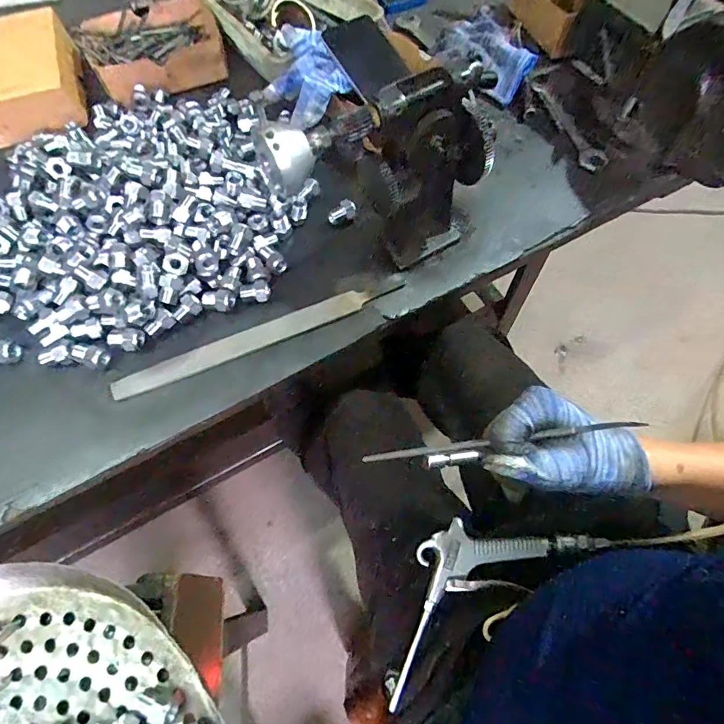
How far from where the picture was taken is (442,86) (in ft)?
1.184

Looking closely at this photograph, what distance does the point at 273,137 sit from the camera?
315 millimetres

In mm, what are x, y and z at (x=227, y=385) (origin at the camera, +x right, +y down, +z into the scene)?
(-131, 23, 442)

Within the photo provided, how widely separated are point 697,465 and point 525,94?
51.8cm

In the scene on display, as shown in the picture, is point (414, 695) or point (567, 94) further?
point (567, 94)

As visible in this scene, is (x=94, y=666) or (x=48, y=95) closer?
(x=94, y=666)

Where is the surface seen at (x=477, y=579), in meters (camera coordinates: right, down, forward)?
(0.110, 0.207, 0.433)

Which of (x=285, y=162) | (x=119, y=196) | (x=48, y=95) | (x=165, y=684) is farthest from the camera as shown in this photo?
(x=48, y=95)

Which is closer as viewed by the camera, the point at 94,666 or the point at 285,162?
the point at 285,162

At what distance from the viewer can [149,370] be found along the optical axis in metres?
0.439

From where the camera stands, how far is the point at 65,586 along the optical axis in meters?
0.398

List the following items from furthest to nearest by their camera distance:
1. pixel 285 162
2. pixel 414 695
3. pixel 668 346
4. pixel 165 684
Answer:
pixel 668 346
pixel 414 695
pixel 165 684
pixel 285 162

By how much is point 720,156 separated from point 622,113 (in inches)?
4.84

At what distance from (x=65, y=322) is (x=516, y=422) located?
41.7cm

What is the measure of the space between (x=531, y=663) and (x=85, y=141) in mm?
760

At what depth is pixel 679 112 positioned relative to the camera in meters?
0.503

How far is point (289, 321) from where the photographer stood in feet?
1.503

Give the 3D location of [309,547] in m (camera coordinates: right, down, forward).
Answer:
(-0.107, 0.374, 0.922)

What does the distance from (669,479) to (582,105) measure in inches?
19.43

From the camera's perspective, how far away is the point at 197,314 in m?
0.456

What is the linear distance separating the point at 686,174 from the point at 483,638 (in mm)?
566

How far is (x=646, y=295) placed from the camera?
4.181ft

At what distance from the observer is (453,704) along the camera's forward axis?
0.405 metres
